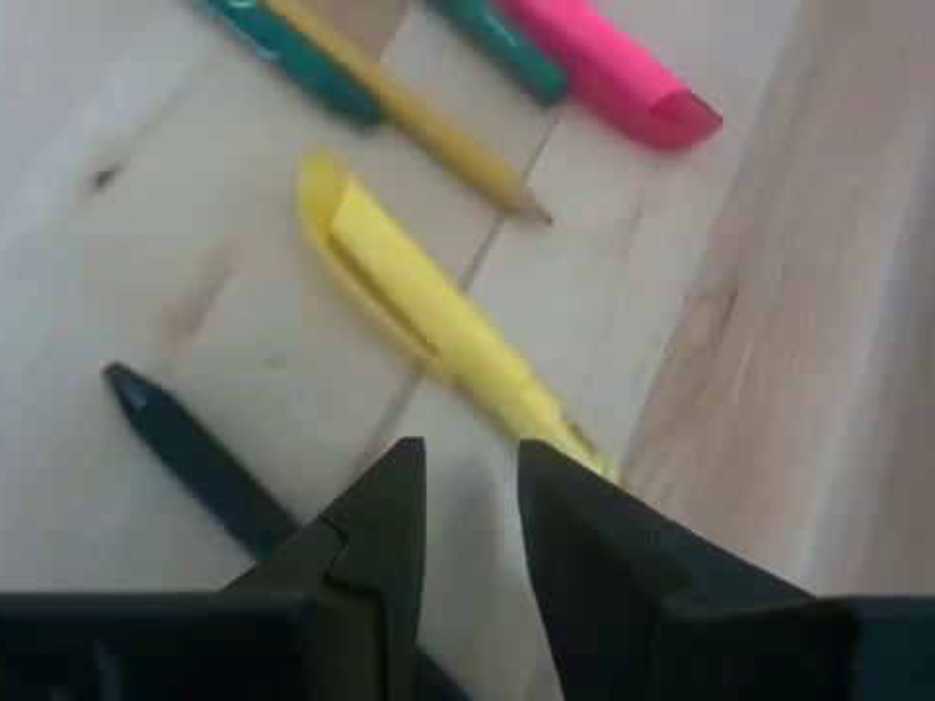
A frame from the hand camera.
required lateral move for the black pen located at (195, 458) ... left
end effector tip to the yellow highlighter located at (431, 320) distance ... 0.030 m
